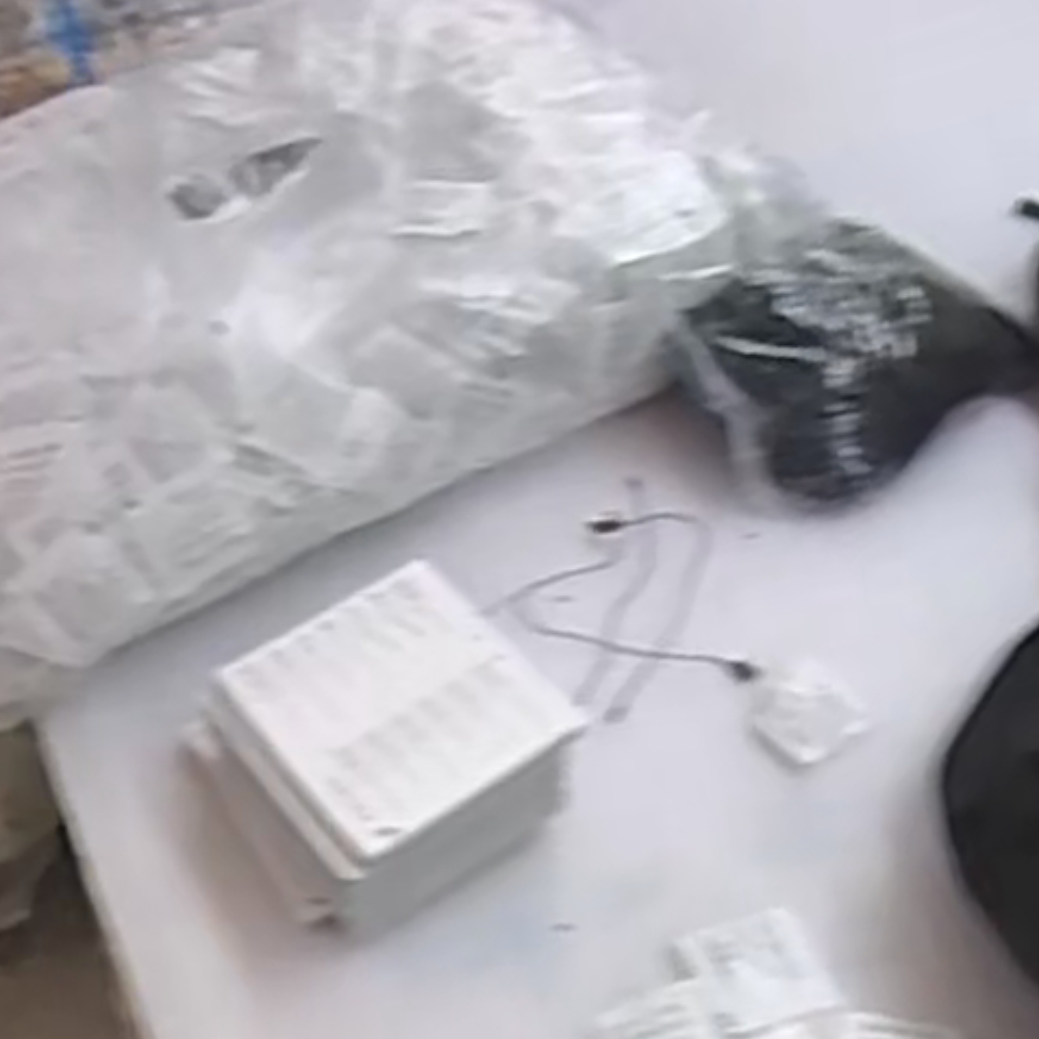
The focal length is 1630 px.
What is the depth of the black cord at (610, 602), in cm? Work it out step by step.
Opposite edges: (594, 513), (750, 685)
Actual span ≈ 9.4 cm
Span in the image = √((750 - 594)² + (685 - 513)²) = 232 px
Depth = focal length · actual span / span in the image = 1630 · 9.4 / 232 = 66.0 cm
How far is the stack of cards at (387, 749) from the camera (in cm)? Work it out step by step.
Opposite edges: (245, 842), (531, 660)
Actual span ≈ 12.1 cm
Span in the image = √((531 - 245)² + (842 - 660)²) = 339 px
Depth = focal length · actual span / span in the image = 1630 · 12.1 / 339 = 58.2 cm
